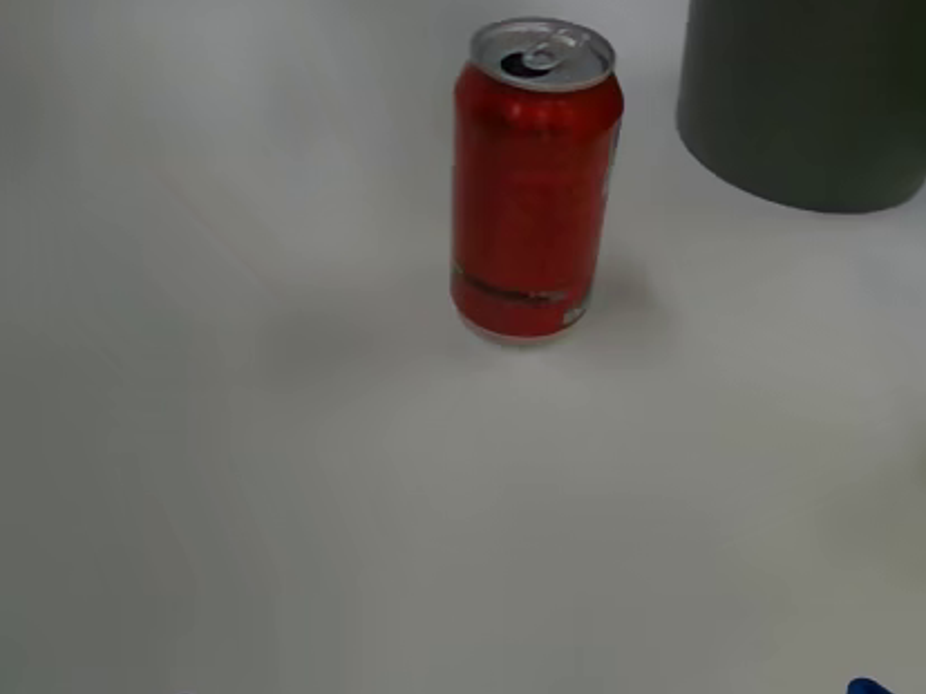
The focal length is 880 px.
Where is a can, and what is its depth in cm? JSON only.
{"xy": [535, 126], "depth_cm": 32.4}
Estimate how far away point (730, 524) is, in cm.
35.3
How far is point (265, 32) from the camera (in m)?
0.567
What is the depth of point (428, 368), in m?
0.391
